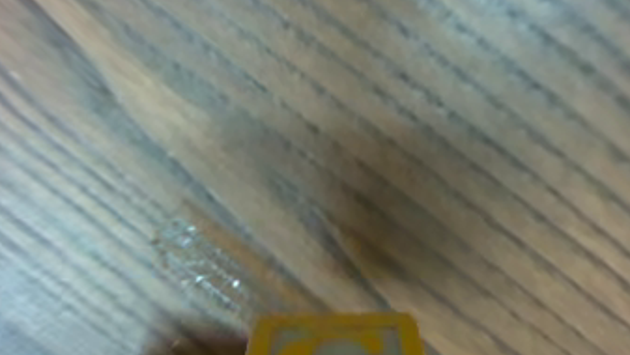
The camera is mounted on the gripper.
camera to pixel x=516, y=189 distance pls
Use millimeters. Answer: About 134 millimeters.
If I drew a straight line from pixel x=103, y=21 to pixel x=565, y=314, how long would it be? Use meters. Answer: The distance is about 0.124 meters.
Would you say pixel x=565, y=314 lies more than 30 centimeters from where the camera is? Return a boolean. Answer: false
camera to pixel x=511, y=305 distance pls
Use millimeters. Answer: It's roughly 144 millimeters from the lens.
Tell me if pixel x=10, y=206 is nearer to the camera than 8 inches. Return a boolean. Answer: true
